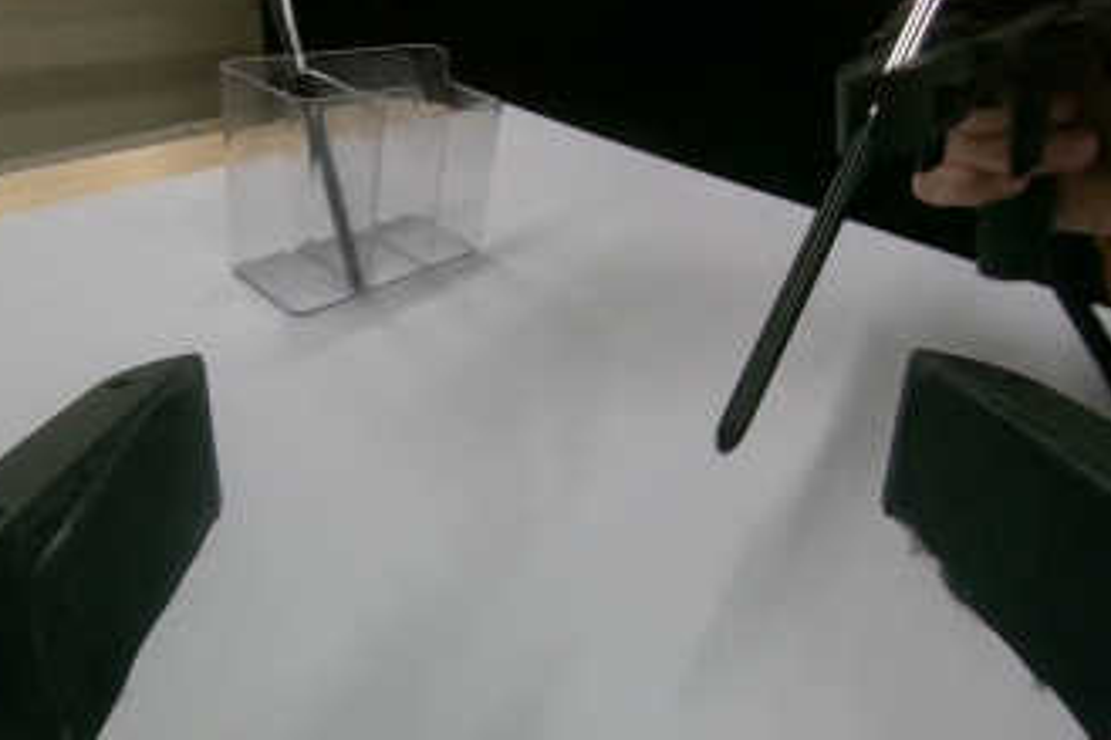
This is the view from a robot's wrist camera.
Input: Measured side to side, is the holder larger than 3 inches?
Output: Yes
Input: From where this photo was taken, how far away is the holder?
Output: Relative to the camera, the holder sits at a depth of 13.1 inches.
